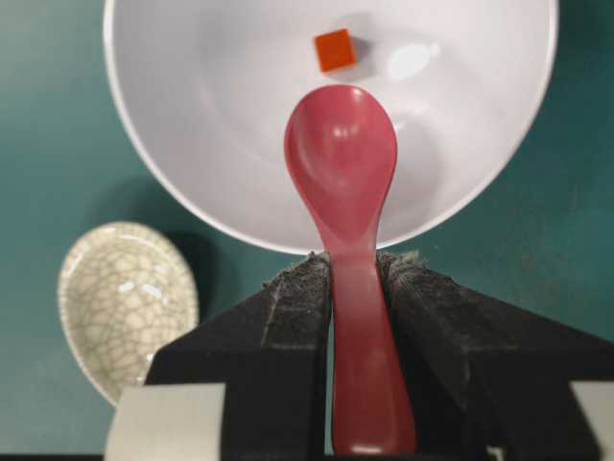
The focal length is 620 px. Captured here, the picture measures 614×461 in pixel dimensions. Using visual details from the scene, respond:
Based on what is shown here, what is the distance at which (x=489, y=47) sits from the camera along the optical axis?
22.5cm

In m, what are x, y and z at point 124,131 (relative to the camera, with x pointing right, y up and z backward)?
(-0.082, 0.050, -0.286)

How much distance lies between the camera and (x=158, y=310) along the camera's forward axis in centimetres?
28.9

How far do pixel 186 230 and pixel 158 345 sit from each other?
0.181 ft

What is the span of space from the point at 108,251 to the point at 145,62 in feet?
0.29

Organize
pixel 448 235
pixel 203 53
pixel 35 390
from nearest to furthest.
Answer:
pixel 203 53 → pixel 448 235 → pixel 35 390

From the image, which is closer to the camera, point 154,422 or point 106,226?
point 154,422

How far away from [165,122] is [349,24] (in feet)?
0.29

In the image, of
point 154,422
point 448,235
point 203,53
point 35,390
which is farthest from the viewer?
point 35,390

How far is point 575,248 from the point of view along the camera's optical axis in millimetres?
274

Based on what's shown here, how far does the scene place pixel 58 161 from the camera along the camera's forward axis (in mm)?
291

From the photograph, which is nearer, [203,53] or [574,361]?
[574,361]

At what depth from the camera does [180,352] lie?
0.281ft

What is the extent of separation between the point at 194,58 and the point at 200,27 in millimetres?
12

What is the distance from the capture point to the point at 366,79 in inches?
10.30

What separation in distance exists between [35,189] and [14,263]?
0.124 ft

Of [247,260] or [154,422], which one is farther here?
[247,260]

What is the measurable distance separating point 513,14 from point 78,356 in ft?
0.74

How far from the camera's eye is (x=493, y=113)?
218mm

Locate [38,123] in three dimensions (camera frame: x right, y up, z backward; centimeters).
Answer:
(-12.3, 5.4, -28.9)

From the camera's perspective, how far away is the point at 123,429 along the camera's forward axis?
71 mm

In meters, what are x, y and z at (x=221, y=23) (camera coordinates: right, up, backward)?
(-0.033, 0.087, -0.252)

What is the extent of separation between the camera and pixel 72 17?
280 millimetres
